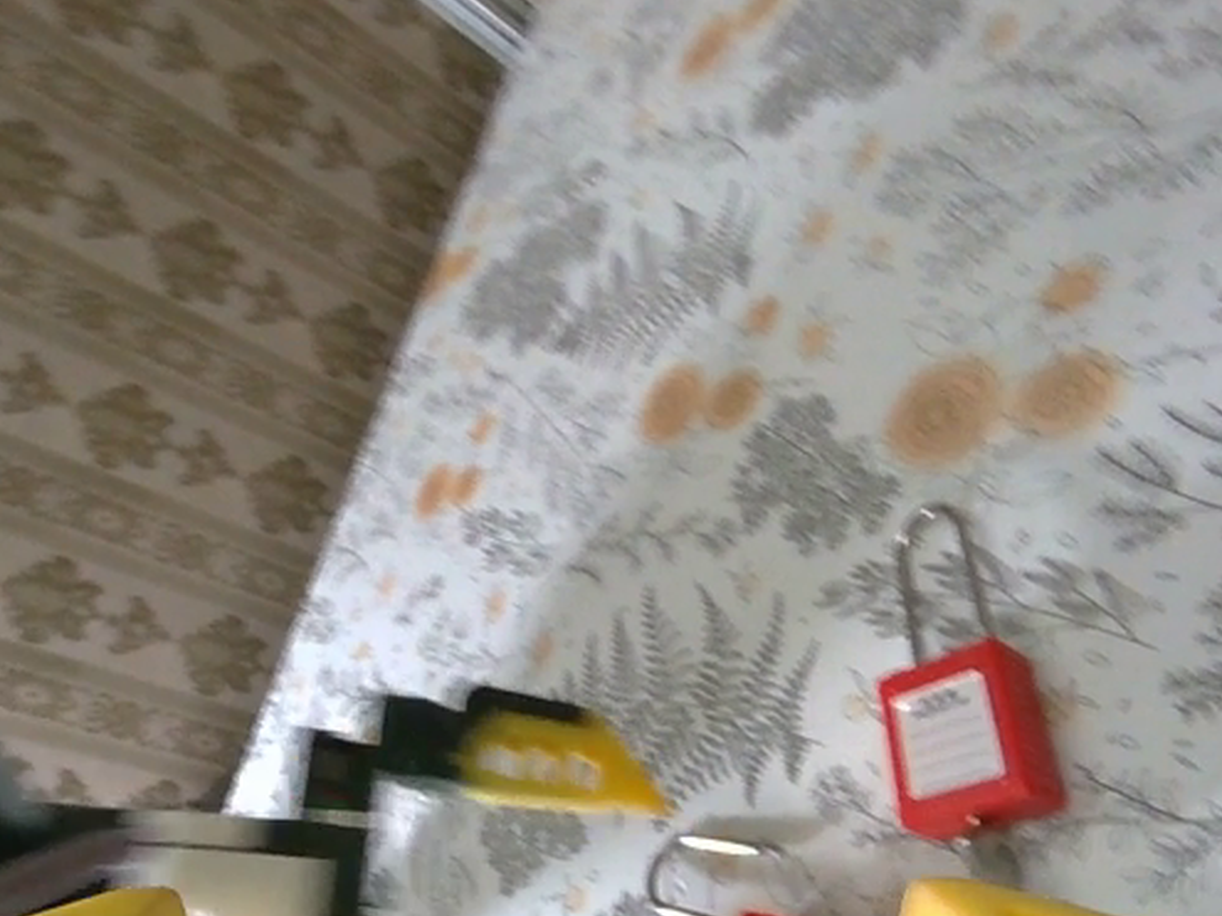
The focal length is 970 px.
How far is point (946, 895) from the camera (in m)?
0.08
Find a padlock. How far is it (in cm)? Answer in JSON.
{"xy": [961, 712], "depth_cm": 26.0}
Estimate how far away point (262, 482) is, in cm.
79.3
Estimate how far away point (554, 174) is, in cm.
64.9
